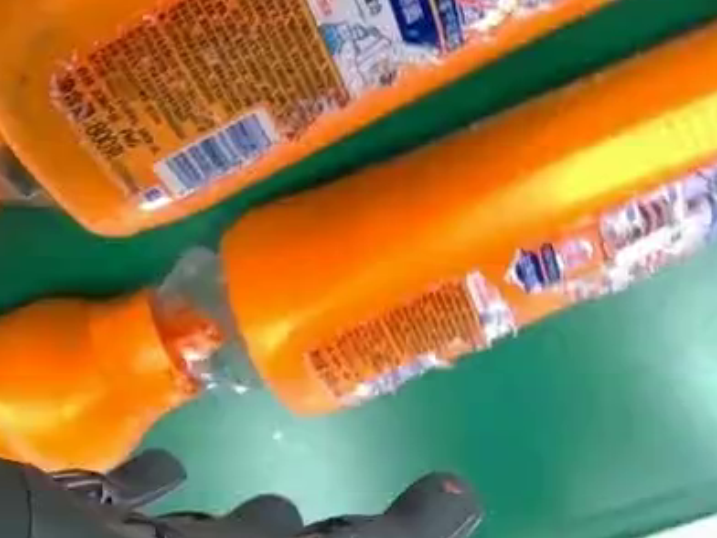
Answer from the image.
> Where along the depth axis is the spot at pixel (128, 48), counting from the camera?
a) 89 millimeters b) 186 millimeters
b) 186 millimeters
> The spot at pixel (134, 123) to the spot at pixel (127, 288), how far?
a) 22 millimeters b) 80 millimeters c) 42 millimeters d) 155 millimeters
d) 155 millimeters
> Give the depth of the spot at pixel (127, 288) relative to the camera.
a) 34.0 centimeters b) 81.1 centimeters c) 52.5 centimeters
a) 34.0 centimeters
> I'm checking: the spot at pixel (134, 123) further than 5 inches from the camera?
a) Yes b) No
a) Yes
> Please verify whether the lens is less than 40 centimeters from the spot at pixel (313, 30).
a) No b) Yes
b) Yes
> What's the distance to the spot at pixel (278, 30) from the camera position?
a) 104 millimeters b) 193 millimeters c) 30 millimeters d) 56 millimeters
b) 193 millimeters
